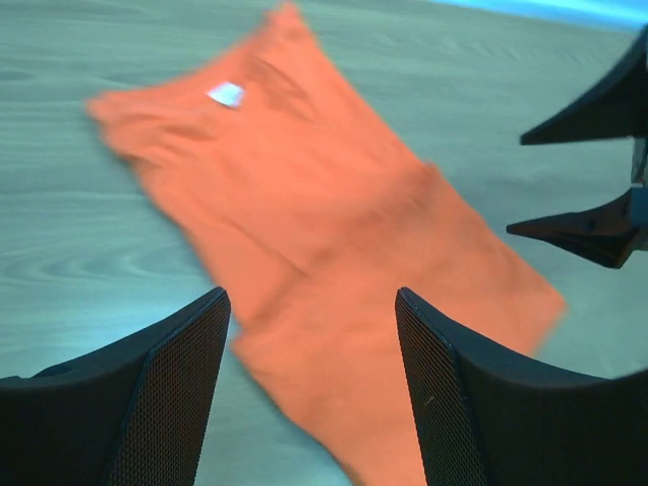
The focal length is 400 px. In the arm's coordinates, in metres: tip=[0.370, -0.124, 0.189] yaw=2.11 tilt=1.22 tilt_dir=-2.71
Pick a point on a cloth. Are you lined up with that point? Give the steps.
Cloth: at (334, 233)
Going straight down, the gripper lands at: (258, 336)
Offset right in the picture ≈ 0.063 m
Offset up in the picture ≈ 0.092 m
Picture right, in the arm's axes = (cos(yaw), sin(yaw)) = (cos(2.11), sin(2.11)) = (-0.513, 0.858)
Picture up, in the arm's axes = (-sin(yaw), cos(yaw)) = (-0.858, -0.513)
Move = offset right × picture right + offset up × picture up = 0.063 × (-0.513, 0.858) + 0.092 × (-0.858, -0.513) = (-0.111, 0.007) m
Goal = tip + move = (0.370, -0.124) + (-0.111, 0.007) = (0.259, -0.117) m
Distance to move = √((-0.111)² + 0.007²) = 0.111 m
Lined up (within 0.02 m)? 0.111 ≥ 0.02, so no
